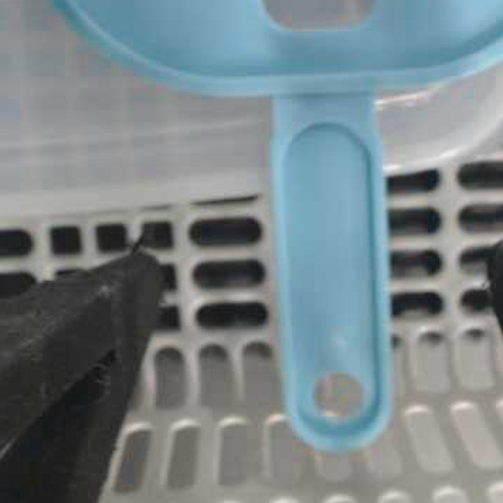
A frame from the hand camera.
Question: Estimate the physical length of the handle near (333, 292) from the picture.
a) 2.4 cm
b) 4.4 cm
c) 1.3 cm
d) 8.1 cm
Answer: d

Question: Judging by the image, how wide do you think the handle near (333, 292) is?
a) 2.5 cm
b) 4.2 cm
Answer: a

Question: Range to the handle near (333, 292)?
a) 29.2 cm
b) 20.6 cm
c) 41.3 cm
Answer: b

